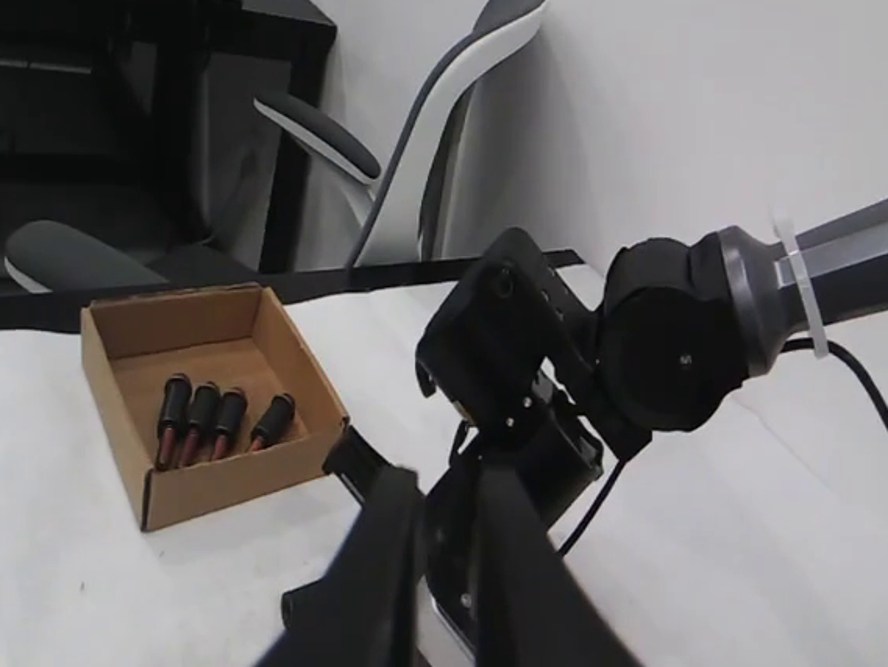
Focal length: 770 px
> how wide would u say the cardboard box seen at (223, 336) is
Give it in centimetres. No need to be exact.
13 cm.
